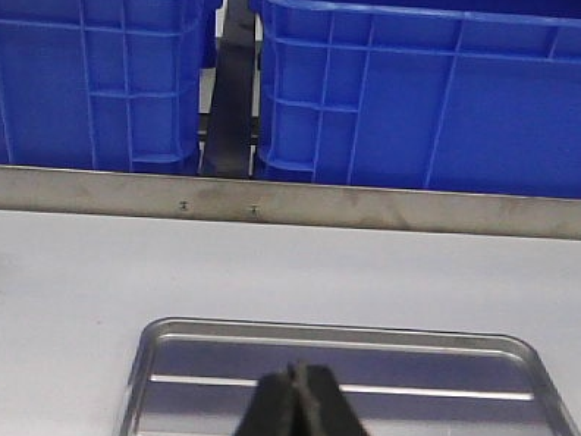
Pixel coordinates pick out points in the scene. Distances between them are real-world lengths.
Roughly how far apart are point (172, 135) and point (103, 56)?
7.9 cm

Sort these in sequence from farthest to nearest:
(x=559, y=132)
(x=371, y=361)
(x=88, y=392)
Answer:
(x=559, y=132) > (x=371, y=361) > (x=88, y=392)

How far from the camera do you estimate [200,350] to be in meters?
0.429

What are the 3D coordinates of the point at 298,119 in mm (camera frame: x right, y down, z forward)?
(6, -76, 563)

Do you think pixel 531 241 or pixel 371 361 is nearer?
pixel 371 361

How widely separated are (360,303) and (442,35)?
0.200 meters

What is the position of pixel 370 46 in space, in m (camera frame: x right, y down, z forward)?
(0.058, -0.124, 0.525)

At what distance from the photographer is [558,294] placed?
527 mm

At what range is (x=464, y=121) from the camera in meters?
0.565

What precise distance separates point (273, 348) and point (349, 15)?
239mm

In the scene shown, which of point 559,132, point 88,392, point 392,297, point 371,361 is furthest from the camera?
point 559,132

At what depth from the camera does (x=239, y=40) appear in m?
0.844

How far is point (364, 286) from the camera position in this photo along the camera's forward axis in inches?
20.27

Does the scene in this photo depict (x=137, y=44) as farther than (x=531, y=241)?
No

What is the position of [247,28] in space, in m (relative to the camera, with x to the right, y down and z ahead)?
(-0.052, -0.228, 0.876)

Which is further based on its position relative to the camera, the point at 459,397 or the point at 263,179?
the point at 263,179

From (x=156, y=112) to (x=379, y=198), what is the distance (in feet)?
0.627

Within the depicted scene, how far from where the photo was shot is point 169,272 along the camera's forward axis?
1.673 feet

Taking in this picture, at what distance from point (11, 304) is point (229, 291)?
0.141 metres

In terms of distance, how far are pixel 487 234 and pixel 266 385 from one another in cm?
52.9

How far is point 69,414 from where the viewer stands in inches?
14.78

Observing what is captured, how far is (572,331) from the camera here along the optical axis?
485mm

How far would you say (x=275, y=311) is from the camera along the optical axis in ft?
1.568
